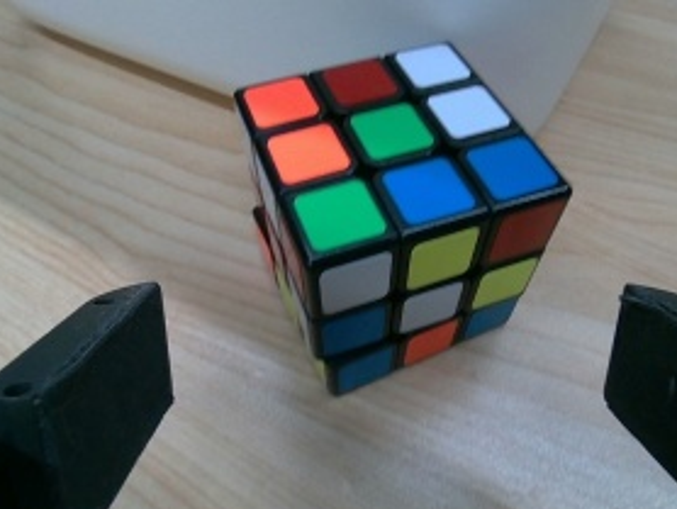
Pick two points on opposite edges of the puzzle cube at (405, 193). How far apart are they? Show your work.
True span ≈ 7.5 cm
Endpoints: (350, 64), (466, 337)
Span in the image = √((466 − 350)² + (337 − 64)²) = 297 px
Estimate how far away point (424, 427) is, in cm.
13.6
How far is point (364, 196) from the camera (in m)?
0.103
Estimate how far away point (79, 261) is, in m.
0.167
